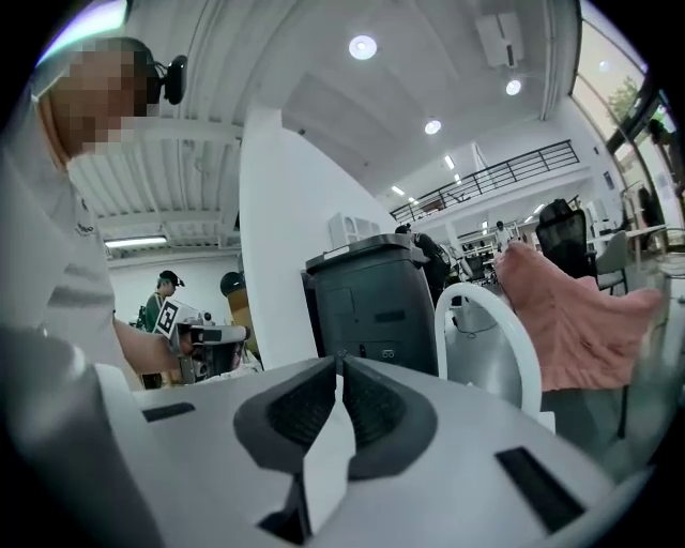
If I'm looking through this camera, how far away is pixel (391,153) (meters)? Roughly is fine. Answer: 4.39 m.
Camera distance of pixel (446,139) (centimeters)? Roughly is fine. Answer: 358 cm.
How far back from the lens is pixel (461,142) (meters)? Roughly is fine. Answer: 3.54 m.
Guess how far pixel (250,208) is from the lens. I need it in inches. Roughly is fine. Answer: 27 in.
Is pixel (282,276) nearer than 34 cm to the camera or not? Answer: No.
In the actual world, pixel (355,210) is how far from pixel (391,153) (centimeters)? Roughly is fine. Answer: 366 cm.
